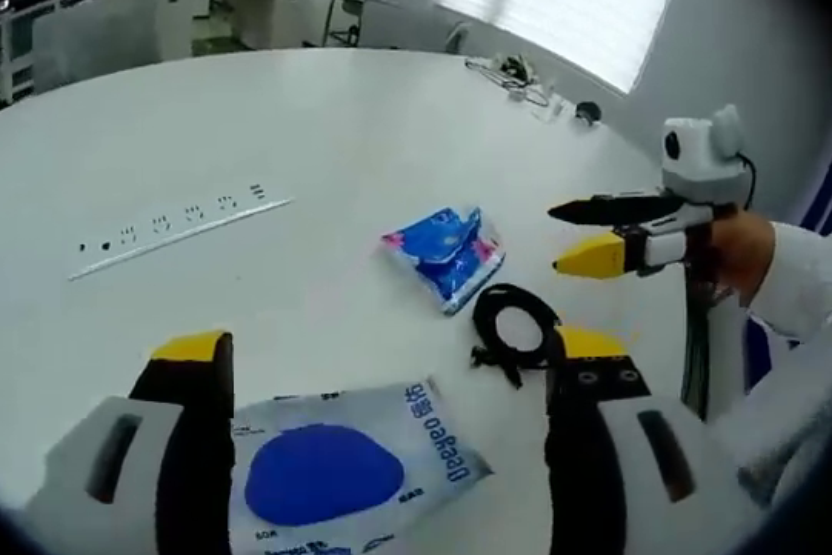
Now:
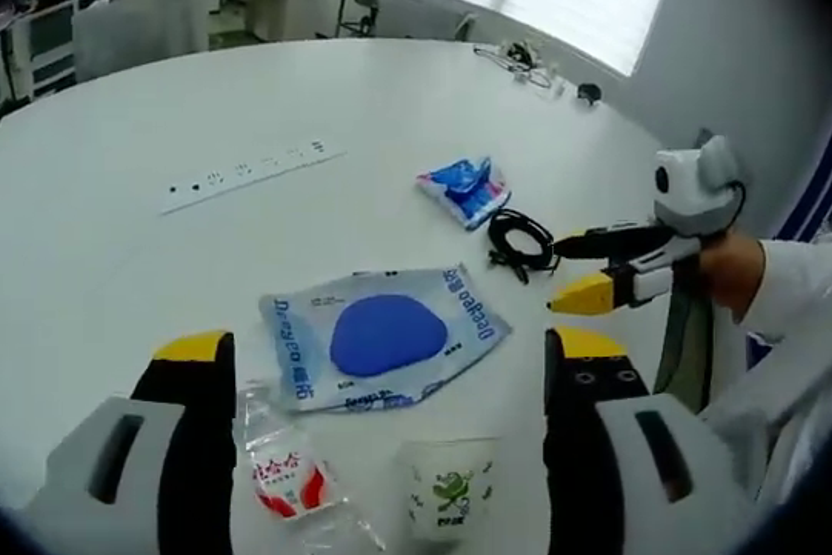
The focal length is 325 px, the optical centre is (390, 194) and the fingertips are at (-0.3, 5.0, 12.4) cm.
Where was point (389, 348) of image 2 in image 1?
[324, 493]
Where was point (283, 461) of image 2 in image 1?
out of view
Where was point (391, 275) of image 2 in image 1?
[329, 399]
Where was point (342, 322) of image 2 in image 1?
[260, 459]
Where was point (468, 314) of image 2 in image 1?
[435, 448]
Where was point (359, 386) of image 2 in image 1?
[283, 537]
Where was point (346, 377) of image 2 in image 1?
[267, 525]
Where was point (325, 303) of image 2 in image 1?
[238, 434]
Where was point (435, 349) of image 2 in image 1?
[387, 495]
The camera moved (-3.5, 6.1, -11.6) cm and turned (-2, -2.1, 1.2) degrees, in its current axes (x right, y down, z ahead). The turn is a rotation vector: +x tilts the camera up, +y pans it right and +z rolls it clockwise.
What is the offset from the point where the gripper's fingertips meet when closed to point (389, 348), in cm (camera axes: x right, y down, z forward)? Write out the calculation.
Match in image 1: (324, 493)
Lens distortion: too large to triangulate
Depth by eye ≈ 26.4 cm
Right of the camera ≈ -0.1 cm
Down from the camera ≈ 13.6 cm
Offset = (right, down, depth) - fingertips = (-0.1, 13.6, 26.4) - (-0.3, 5.0, 12.4) = (0.2, 8.6, 14.0) cm
Is that point where the fingertips would close? no
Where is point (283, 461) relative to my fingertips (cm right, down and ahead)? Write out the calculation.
Match in image 1: out of view, so can't triangulate
Depth by eye ≈ 13.7 cm
Right of the camera ≈ -6.4 cm
Down from the camera ≈ 16.1 cm
Offset = (right, down, depth) - fingertips = (-6.4, 16.1, 13.7) - (-0.3, 5.0, 12.4) = (-6.1, 11.1, 1.3) cm
Is that point where the fingertips would close? no
